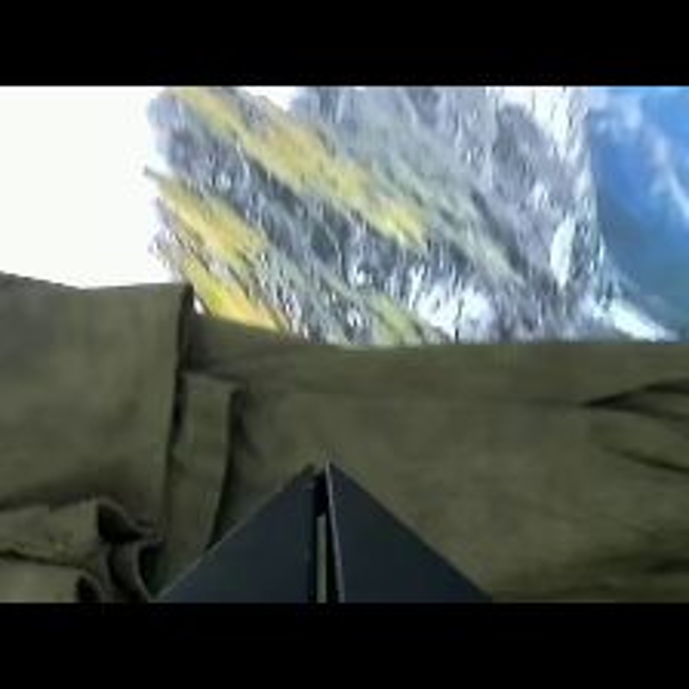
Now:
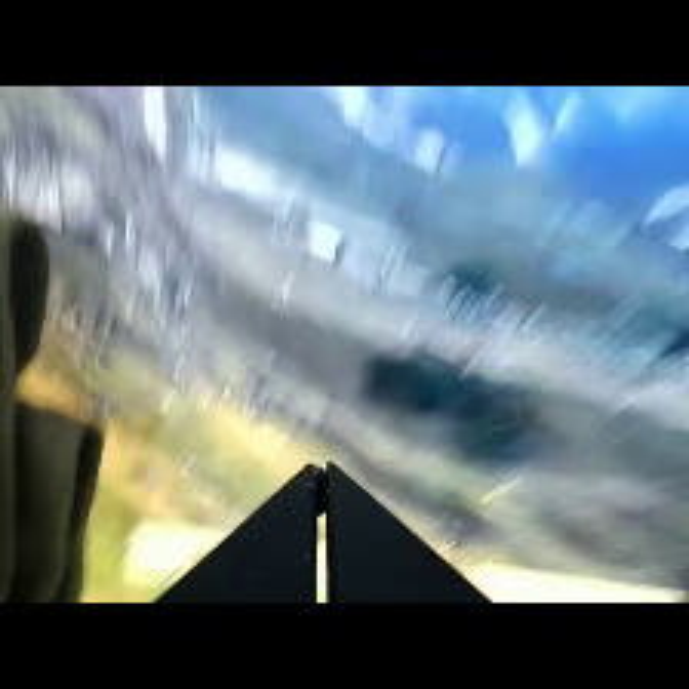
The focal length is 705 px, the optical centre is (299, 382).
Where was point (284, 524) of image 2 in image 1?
on the gripper
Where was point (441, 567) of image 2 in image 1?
on the gripper
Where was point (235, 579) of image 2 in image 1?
on the gripper
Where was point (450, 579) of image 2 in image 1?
on the gripper
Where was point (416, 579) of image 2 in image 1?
on the gripper
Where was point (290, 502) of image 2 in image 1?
on the gripper
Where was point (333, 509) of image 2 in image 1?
on the gripper
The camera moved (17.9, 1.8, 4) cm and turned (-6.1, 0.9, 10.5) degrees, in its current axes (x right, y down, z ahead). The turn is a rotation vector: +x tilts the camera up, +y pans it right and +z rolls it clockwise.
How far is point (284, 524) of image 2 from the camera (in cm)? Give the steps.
In image 1: it moves with the camera, so can't triangulate
Depth ≈ 13.0 cm
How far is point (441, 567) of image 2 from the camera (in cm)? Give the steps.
In image 1: it moves with the camera, so can't triangulate
Depth ≈ 11.4 cm
